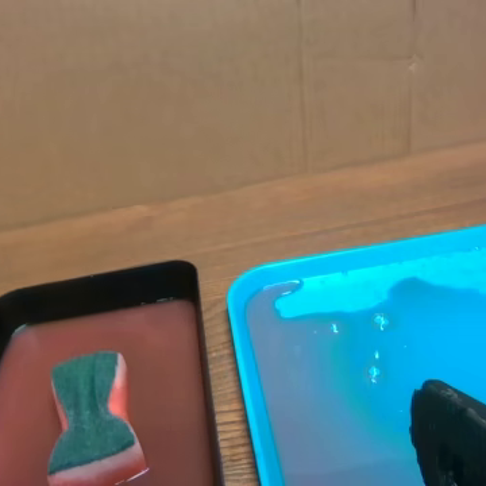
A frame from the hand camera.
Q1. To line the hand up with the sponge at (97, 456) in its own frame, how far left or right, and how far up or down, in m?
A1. Left 0.058 m, down 0.146 m.

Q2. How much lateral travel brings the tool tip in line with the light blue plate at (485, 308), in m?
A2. Right 0.218 m.

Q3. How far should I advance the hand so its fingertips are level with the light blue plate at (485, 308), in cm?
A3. Approx. 20.6 cm.

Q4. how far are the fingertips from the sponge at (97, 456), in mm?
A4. Approx. 186 mm.

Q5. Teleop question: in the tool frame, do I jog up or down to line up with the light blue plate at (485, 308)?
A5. Down.

